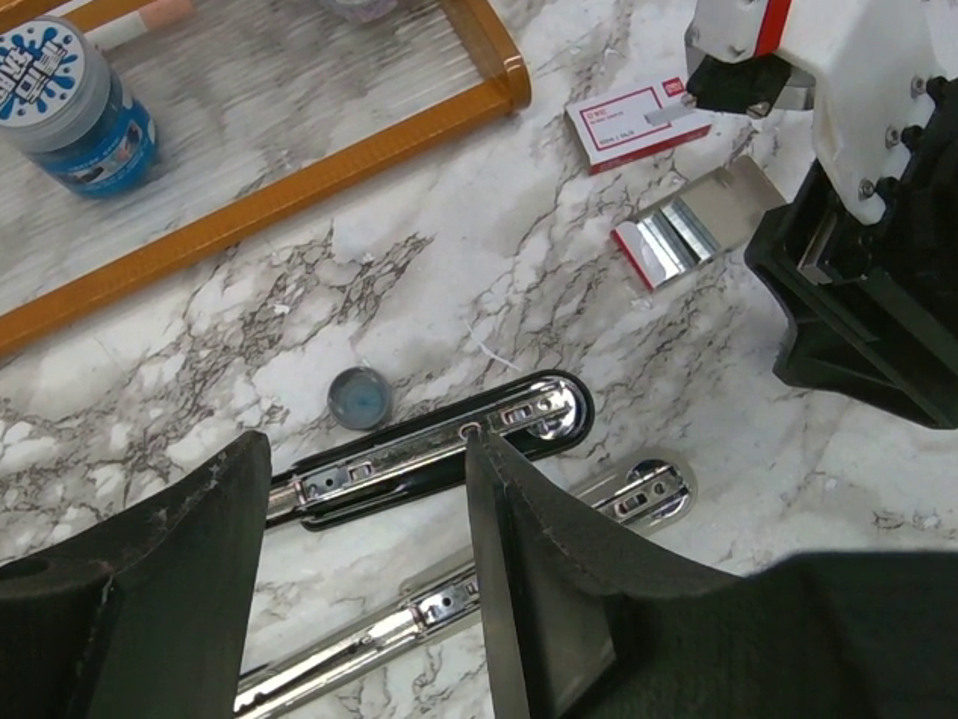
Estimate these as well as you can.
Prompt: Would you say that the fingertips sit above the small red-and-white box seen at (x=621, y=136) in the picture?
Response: No.

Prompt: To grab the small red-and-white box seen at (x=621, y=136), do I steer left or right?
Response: Right.

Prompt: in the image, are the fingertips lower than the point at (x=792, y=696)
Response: No.

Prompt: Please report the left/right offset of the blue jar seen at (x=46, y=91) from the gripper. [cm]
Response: Should be 16.0 cm to the left.

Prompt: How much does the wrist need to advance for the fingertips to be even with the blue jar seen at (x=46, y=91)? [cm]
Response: That'd be 21.6 cm.

